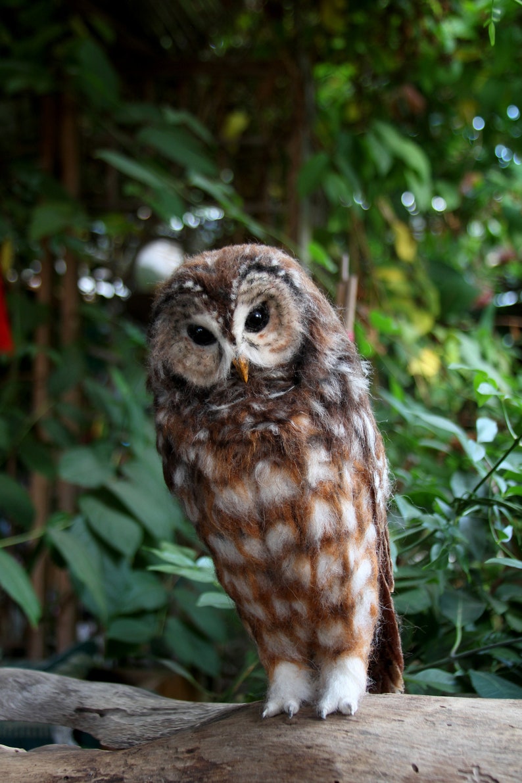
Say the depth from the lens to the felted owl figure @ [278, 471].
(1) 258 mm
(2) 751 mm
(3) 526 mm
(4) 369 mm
3
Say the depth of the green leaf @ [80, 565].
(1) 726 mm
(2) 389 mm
1
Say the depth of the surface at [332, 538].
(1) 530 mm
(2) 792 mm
1
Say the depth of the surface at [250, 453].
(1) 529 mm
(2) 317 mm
1
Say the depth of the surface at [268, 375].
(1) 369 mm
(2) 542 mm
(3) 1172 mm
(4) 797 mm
2
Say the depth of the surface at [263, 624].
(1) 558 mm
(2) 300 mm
1
